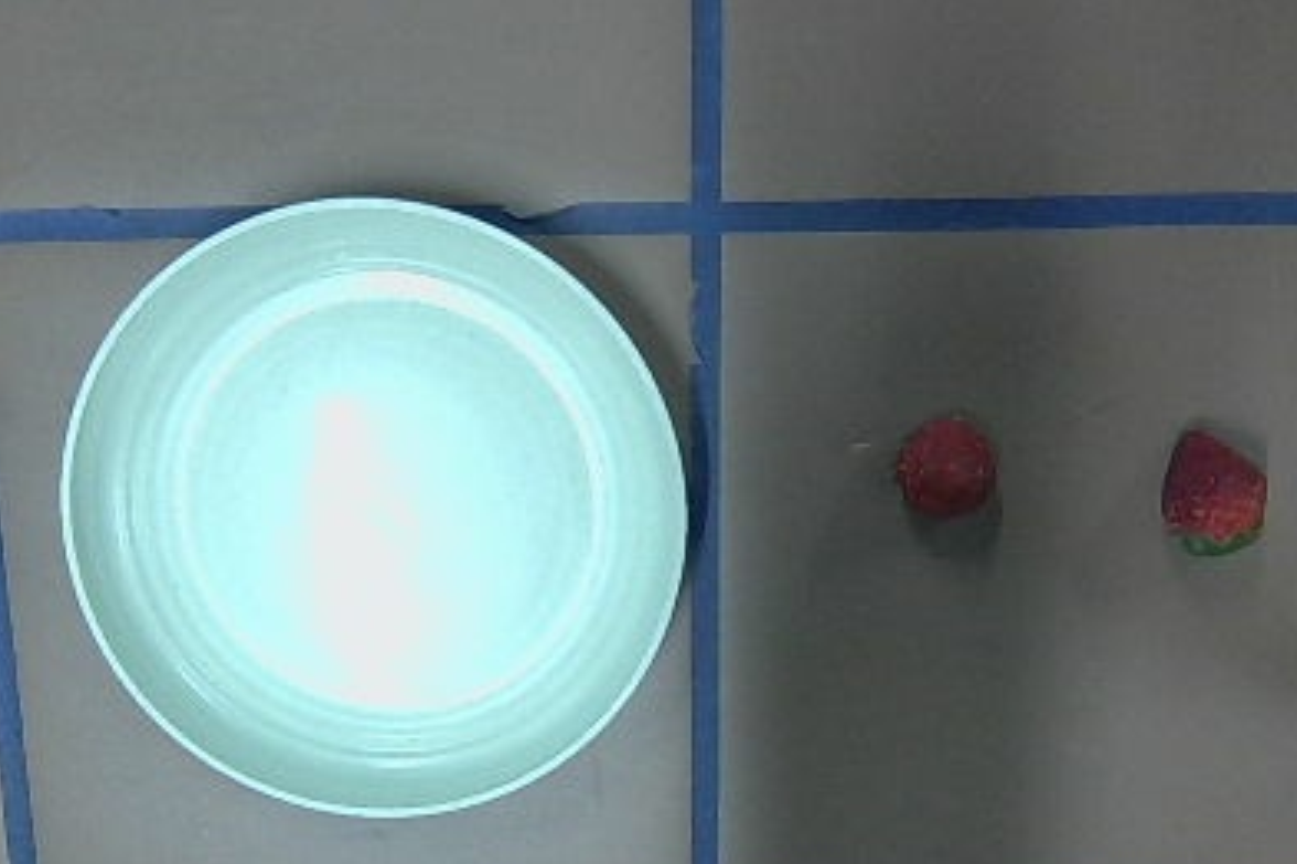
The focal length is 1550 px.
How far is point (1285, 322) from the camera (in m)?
0.49
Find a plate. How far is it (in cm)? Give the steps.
Pixel: (372, 488)
Endpoints: (61, 508), (683, 508)
Size in the image = 683 - 61 = 622 px
Physical size: about 19.5 cm
Distance from the camera = focal length * physical size / size in the image = 1550 * 19.5 / 622 = 48.6 cm
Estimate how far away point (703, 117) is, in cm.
47.9
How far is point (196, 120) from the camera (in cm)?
47.9
